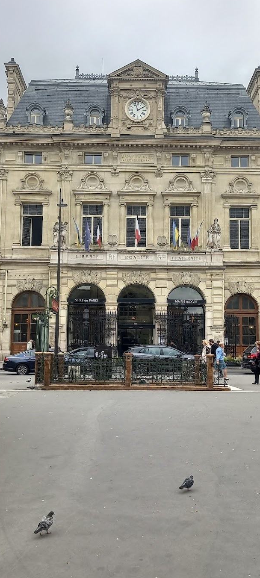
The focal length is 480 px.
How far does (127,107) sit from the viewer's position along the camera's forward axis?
3557cm

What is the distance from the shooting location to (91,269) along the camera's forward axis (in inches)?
1317

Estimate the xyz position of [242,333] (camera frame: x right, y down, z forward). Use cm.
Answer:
(817, 322, 3443)

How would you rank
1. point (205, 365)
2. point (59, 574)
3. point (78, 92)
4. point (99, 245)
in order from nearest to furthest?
point (59, 574), point (205, 365), point (99, 245), point (78, 92)

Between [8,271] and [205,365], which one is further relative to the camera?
[8,271]

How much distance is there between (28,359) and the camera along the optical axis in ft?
79.3

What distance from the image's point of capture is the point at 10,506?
5382mm

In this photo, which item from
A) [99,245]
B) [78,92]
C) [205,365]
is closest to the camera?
[205,365]

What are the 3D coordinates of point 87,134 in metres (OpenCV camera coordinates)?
(-3.08, -11.26, 35.12)

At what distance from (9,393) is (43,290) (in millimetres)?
19031

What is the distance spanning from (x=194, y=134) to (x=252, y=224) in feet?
25.8

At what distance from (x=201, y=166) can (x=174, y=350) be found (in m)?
18.5

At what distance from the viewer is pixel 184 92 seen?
39.4 meters

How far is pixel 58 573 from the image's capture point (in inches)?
155

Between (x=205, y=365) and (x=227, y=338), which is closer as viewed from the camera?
(x=205, y=365)

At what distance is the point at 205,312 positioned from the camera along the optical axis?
33.5 meters

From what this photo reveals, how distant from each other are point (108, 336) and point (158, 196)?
1098cm

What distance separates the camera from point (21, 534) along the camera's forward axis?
4698 mm

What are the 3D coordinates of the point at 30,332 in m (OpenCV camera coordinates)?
(-7.12, 3.11, 34.05)

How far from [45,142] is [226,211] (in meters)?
14.1

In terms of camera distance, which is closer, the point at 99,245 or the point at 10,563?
the point at 10,563

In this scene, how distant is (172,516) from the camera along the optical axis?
5.11m

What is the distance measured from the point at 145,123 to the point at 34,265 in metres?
13.3
